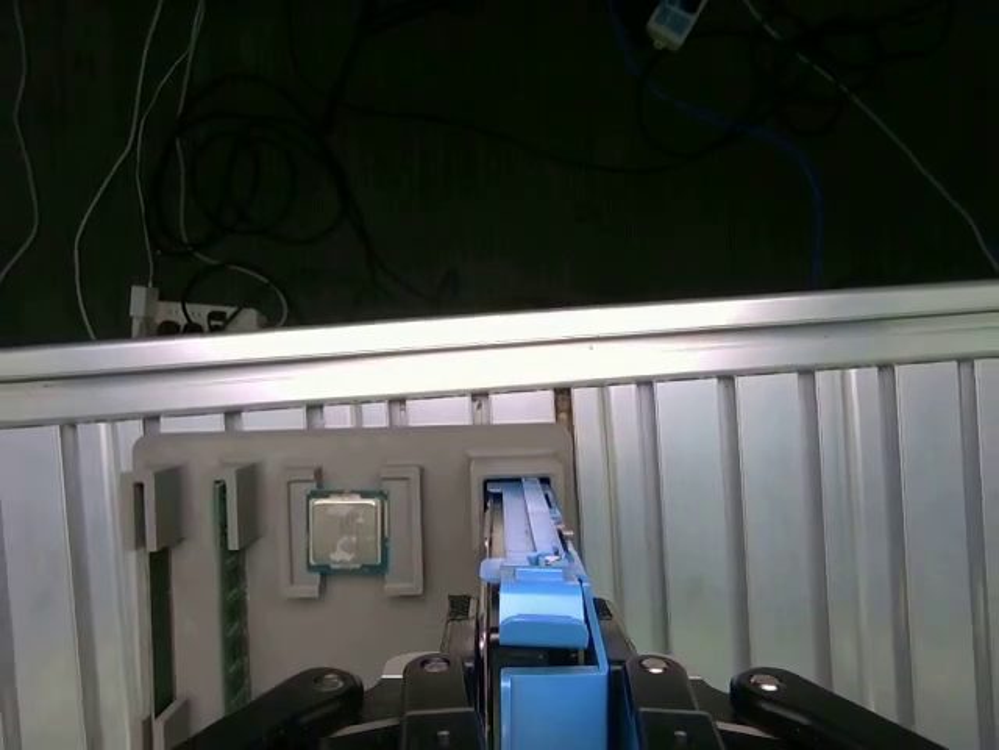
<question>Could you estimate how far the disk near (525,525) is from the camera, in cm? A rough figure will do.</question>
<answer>19</answer>
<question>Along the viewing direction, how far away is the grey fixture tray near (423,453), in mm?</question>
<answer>292</answer>
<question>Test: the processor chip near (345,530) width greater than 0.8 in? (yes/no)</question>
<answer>Yes.</answer>
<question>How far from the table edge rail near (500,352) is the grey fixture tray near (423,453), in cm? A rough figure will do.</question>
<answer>6</answer>
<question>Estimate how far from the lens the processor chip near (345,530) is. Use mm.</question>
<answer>279</answer>
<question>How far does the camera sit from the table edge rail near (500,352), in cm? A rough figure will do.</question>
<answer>30</answer>
